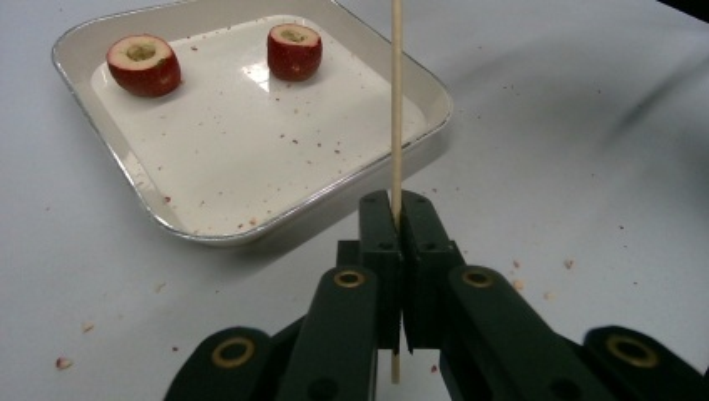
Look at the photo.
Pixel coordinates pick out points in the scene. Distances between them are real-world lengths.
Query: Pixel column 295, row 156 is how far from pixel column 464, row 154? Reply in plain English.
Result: ~8.7 cm
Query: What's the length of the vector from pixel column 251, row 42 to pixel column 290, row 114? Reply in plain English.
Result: Best guess: 6.6 cm.
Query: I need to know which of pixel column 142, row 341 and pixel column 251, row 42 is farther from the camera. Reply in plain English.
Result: Pixel column 251, row 42 is further away.
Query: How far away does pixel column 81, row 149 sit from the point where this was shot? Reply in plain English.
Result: Estimated at 15.6 cm.
